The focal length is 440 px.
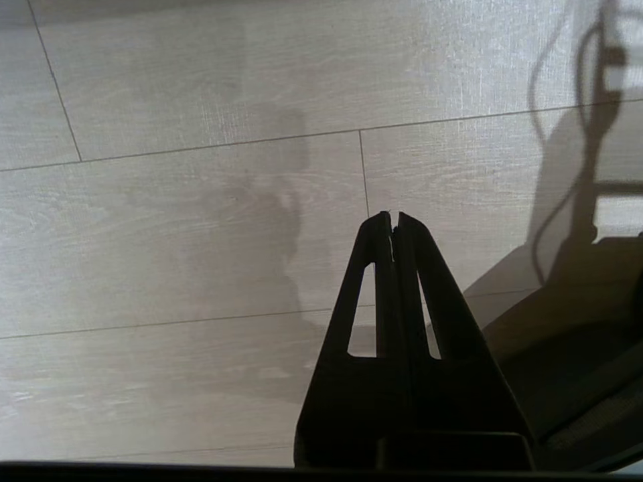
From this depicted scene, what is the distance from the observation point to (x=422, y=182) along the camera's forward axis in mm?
441

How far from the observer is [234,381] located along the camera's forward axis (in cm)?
55.1

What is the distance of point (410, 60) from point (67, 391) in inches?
22.65

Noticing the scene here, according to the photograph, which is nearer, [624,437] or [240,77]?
[624,437]

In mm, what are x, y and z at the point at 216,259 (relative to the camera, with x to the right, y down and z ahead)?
(-115, 20, 494)

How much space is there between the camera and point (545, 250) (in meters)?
0.46

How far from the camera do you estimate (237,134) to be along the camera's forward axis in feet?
1.45

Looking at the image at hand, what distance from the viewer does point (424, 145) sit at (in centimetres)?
42.8

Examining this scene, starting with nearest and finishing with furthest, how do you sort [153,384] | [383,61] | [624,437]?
1. [624,437]
2. [383,61]
3. [153,384]

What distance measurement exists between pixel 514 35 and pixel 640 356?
29.0 centimetres

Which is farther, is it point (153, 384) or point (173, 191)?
point (153, 384)

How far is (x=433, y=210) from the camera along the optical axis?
451 mm

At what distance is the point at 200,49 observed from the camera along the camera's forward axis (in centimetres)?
41.7

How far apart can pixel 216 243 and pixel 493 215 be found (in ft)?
0.98

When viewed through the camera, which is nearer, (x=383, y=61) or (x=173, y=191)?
(x=383, y=61)

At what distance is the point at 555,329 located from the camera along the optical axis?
0.49 meters

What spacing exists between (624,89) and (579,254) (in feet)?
0.56

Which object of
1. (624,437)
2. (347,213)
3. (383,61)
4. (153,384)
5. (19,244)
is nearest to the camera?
(624,437)

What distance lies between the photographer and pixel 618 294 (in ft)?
1.52

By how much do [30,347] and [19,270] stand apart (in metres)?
0.10

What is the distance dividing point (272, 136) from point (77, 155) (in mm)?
204

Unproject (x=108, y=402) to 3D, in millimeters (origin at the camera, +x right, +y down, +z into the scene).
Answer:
(-275, 210, 582)

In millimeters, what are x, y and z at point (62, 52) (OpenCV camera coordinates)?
(-243, -178, 430)
